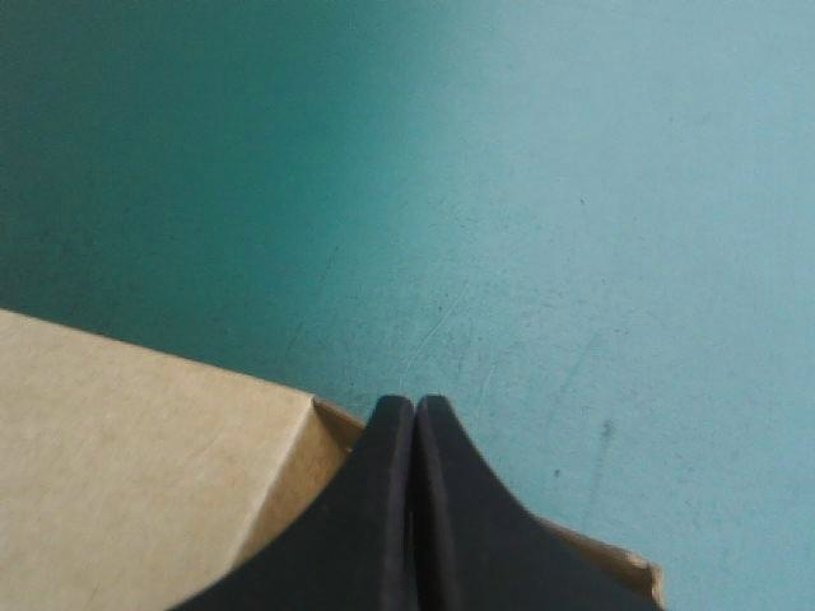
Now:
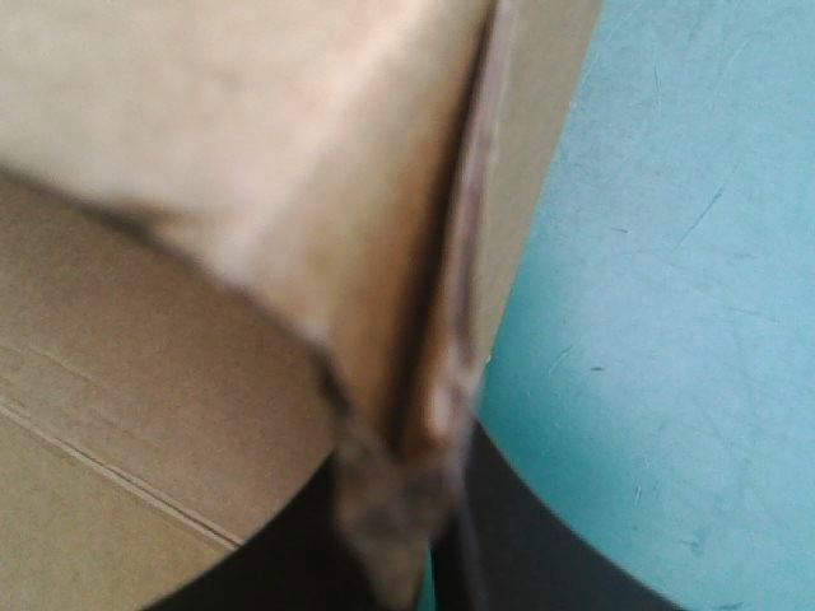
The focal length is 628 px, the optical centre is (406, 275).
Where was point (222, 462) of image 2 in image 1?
out of view
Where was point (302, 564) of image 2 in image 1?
on the gripper
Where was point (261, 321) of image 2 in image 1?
out of view
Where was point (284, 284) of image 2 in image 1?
out of view
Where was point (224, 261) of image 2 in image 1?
out of view
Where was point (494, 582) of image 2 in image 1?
on the gripper
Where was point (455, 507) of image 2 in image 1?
on the gripper
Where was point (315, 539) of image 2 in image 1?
on the gripper
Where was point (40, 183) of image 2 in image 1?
out of view
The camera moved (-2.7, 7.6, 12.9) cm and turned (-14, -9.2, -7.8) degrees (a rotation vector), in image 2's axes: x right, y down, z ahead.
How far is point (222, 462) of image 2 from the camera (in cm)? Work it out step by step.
Same point in image 1: out of view, so can't triangulate
Depth ≈ 19.7 cm
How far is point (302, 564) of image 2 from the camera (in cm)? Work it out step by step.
Same point in image 1: it moves with the camera, so can't triangulate
Depth ≈ 6.7 cm
